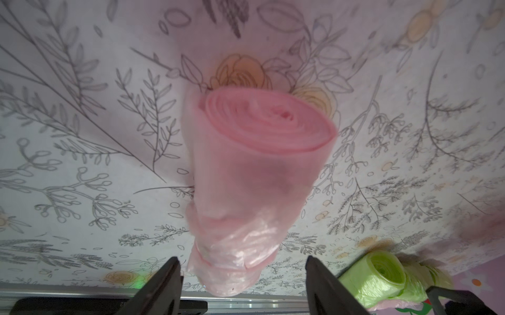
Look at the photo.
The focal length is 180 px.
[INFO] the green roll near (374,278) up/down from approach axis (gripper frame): down: 152 mm
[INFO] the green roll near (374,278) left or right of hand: right
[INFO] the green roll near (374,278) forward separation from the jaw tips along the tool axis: 86 mm
